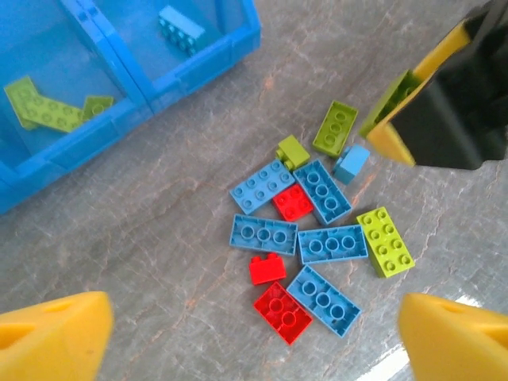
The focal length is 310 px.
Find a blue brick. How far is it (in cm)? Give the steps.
Position in the image: (313, 291)
Edges: (295, 277), (351, 324)
Size in pixels = √((351 - 295)² + (324 - 277)²) = 73 px
Physical size ≈ 6.4 cm
Depth = focal length · physical size / size in pixels = 310 · 6.4 / 73 = 27.2 cm
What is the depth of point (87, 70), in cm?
39.5
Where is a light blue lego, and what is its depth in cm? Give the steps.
Position in the image: (330, 204)
Edges: (306, 165), (337, 219)
Size in pixels = √((337 - 306)² + (219 - 165)²) = 62 px
Physical size ≈ 6.4 cm
Depth = focal length · physical size / size in pixels = 310 · 6.4 / 62 = 32.0 cm
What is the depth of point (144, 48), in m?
0.406
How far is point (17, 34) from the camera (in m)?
0.402
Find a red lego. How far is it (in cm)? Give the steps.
Position in the image: (281, 311)
Edges: (263, 293), (302, 333)
Size in pixels = √((302 - 263)² + (333 - 293)²) = 56 px
Physical size ≈ 4.8 cm
Depth = focal length · physical size / size in pixels = 310 · 4.8 / 56 = 26.6 cm
